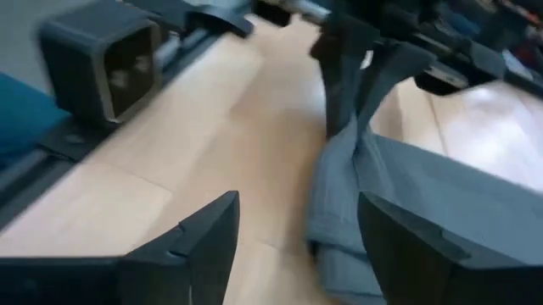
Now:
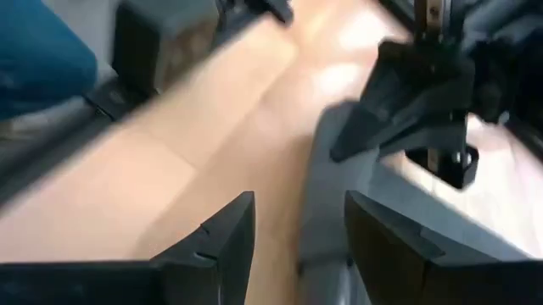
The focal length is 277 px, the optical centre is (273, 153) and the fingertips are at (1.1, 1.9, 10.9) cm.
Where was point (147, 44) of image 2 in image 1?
[80, 69]
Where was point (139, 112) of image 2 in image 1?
[102, 147]
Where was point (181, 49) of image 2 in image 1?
[123, 69]
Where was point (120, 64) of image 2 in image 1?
[65, 102]
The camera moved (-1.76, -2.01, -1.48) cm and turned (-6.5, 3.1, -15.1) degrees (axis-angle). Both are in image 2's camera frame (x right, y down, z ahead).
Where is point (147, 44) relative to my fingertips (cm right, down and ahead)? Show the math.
In image 1: (80, 69)
Lens distortion: small
With the camera's turn undone = (80, 69) rotated by (6.5, -3.1, 15.1) degrees = (82, -26)
Shift in y = -26 - 44 = -70 px
Pixels from centre = -26 - 153 = -179 px
Depth = (focal length * move down - pixels from centre * move ahead) / shift = (277 * (-2.01) - (-179) * (-1.48)) / (-70) = (-556.77 - 264.92) / (-70) = -821.69 / (-70) = 11.7 cm
Right of the camera = (x - centre x) * depth / focal length = (147 - 273) * 11.7 / 277 = -5.3 cm
Down from the camera = (y - centre y) * depth / focal length = (44 - 153) * 11.7 / 277 = -4.6 cm
Offset = (right, down, depth) - fingertips = (-5.3, -4.6, 11.7) - (1.1, 1.9, 10.9) = (-6.4, -6.5, 0.8) cm
If I closed now, would that point be between the fingertips? no
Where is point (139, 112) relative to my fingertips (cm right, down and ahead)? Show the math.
In image 1: (102, 147)
Lens distortion: small
With the camera's turn undone = (102, 147) rotated by (6.5, -3.1, 15.1) degrees = (89, 66)
Shift in x = 89 - 139 = -50 px
Pixels from centre = 89 - 273 = -184 px
Depth = (focal length * move right - pixels from centre * move ahead) / shift = (277 * (-1.76) - (-184) * (-1.48)) / (-50) = (-487.52 - 272.32) / (-50) = -759.84 / (-50) = 15.2 cm
Right of the camera = (x - centre x) * depth / focal length = (139 - 273) * 15.2 / 277 = -7.4 cm
Down from the camera = (y - centre y) * depth / focal length = (112 - 153) * 15.2 / 277 = -2.2 cm
Offset = (right, down, depth) - fingertips = (-7.4, -2.2, 15.2) - (1.1, 1.9, 10.9) = (-8.5, -4.1, 4.3) cm
If I closed now, would that point be between the fingertips? no
